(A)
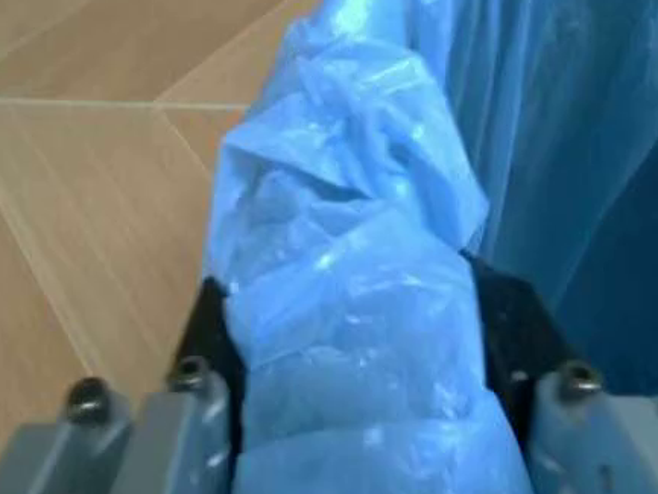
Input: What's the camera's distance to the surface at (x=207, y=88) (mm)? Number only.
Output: 405
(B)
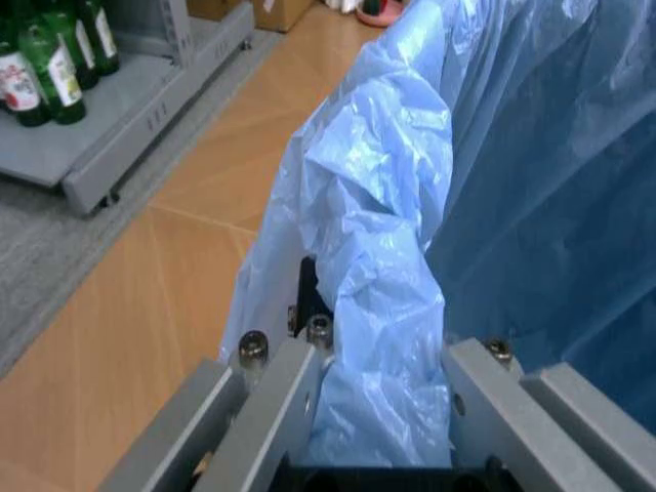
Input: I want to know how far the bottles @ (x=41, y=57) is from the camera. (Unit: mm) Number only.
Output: 606
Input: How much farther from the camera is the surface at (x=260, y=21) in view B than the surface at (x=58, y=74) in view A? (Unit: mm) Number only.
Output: 820
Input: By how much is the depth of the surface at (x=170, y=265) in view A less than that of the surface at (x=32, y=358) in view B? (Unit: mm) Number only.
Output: 143
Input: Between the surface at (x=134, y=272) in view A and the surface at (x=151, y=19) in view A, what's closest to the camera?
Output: surface at (x=134, y=272) in view A
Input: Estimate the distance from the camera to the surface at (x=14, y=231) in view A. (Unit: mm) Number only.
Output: 352
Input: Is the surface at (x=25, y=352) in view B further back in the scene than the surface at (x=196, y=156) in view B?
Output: No.
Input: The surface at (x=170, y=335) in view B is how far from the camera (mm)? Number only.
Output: 514
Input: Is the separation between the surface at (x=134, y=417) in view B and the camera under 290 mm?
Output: No.
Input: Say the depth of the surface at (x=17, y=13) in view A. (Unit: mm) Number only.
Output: 446
